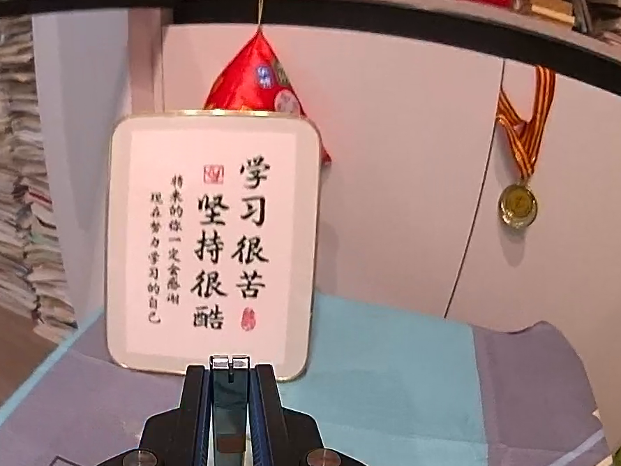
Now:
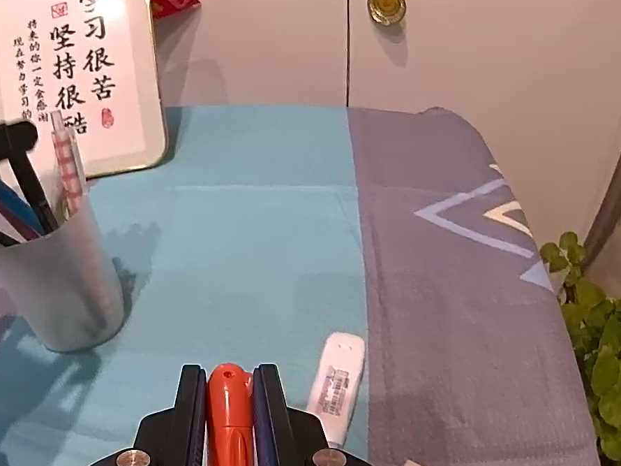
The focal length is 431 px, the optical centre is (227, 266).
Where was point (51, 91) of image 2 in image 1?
[188, 271]
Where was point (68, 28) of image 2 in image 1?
[220, 201]
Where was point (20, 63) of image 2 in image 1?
[155, 226]
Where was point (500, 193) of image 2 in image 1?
[599, 448]
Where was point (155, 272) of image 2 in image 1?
out of view
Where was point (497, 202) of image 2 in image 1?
[596, 460]
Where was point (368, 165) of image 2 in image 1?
[495, 414]
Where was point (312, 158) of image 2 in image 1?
[446, 398]
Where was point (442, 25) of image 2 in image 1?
[562, 232]
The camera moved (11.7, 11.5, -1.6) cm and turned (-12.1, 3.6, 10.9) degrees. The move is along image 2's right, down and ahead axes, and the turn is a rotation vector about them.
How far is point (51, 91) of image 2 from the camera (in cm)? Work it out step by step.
Same point in image 1: (188, 271)
Lens distortion: too large to triangulate
Depth by eye ≈ 39.3 cm
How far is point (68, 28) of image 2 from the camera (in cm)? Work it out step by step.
Same point in image 1: (220, 201)
Lens distortion: too large to triangulate
Depth by eye ≈ 37.3 cm
